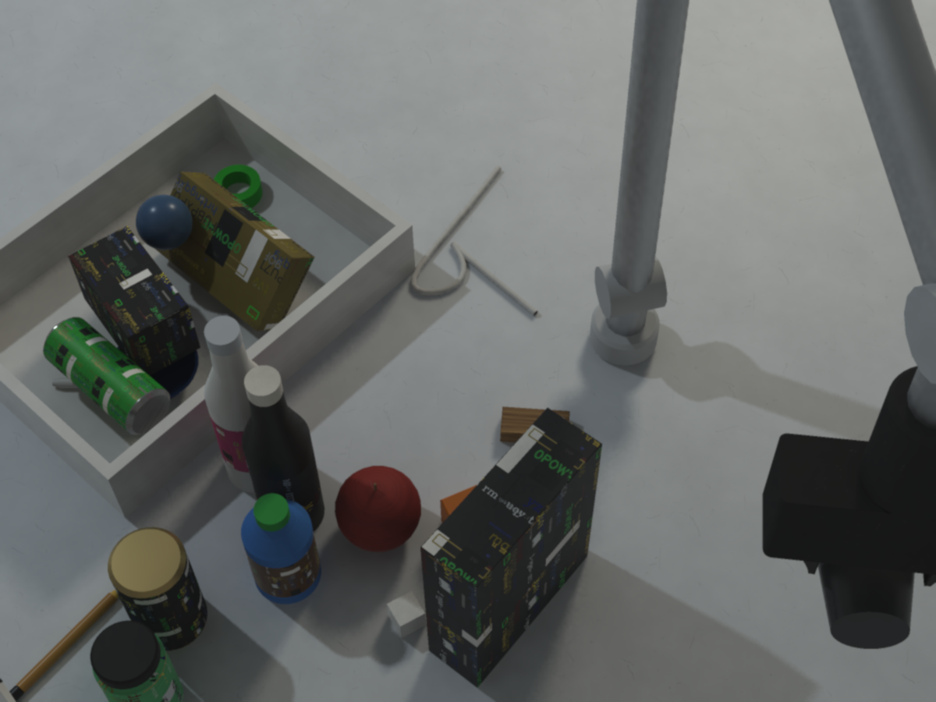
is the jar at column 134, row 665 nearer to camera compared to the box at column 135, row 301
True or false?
true

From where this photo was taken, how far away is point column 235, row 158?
162 centimetres

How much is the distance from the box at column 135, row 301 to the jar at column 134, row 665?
38 centimetres

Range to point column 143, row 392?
136 centimetres

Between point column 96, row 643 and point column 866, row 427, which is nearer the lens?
point column 96, row 643

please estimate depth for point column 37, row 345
149 centimetres

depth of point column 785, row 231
156 centimetres

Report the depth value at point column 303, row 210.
158 centimetres

